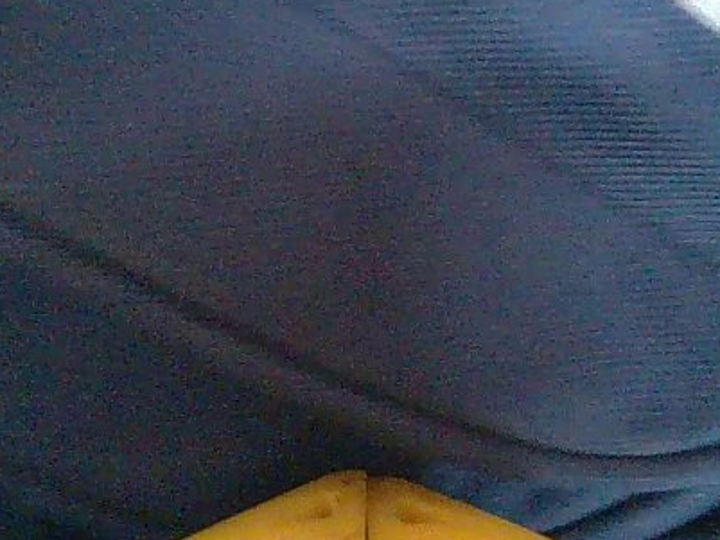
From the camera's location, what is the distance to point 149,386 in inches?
3.33

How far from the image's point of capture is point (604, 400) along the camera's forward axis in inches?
3.36

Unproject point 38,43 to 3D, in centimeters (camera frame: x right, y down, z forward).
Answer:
(-3.0, -2.1, 6.6)

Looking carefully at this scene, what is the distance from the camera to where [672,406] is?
86mm

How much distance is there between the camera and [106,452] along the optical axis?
8.7 cm

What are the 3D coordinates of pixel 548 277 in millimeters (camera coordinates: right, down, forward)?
(21, 1, 81)

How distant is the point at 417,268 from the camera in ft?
0.266

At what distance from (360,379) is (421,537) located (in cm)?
1.9

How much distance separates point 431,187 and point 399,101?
10 millimetres

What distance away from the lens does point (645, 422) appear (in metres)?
0.087

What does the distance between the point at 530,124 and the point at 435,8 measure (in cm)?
1.6

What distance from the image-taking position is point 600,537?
0.326 ft

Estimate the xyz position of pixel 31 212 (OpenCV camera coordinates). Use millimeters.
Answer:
(-33, -6, 71)

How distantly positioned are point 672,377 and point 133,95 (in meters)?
0.069

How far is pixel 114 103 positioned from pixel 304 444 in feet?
0.150

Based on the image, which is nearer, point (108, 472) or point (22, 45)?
point (22, 45)

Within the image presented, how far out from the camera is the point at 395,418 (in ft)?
0.277

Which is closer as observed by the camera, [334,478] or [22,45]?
[22,45]

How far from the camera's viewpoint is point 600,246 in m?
0.080

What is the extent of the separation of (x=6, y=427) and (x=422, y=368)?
0.049 metres
